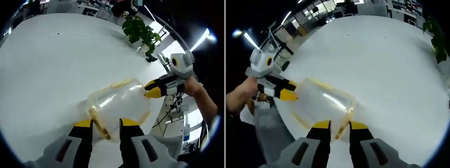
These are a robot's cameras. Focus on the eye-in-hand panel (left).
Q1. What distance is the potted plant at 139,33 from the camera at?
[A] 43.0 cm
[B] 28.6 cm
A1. A

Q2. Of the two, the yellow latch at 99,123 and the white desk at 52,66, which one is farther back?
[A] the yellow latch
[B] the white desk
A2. B

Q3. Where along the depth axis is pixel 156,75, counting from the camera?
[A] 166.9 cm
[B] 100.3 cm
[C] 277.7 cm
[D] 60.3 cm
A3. D

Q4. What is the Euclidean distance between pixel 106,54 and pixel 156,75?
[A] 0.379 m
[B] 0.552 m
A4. B

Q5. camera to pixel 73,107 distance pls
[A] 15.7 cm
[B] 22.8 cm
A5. A

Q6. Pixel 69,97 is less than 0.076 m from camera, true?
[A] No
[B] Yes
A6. A

